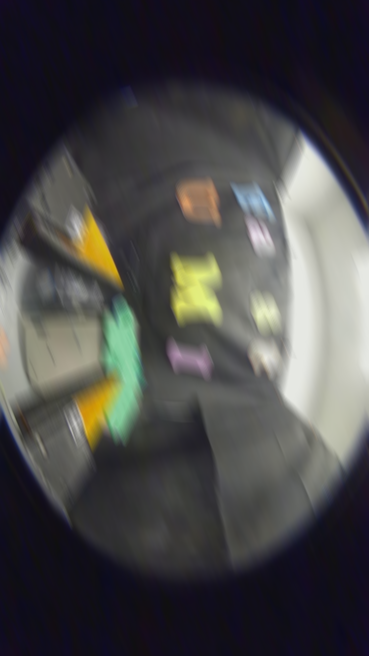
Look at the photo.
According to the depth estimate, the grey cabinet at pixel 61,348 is 42 centimeters from the camera.
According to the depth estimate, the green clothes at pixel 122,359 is 49 centimeters from the camera.
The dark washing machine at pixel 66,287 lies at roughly 45 centimeters from the camera.
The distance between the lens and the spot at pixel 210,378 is 111 centimeters.
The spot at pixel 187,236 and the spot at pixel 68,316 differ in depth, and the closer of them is the spot at pixel 68,316.
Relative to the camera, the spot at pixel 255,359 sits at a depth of 111 centimeters.
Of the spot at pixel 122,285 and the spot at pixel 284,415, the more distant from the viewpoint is the spot at pixel 284,415.
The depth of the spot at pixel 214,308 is 102 centimeters.
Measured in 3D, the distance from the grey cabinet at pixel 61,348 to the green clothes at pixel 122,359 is 28 centimeters.
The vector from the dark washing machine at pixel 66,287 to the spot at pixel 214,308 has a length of 93 centimeters.
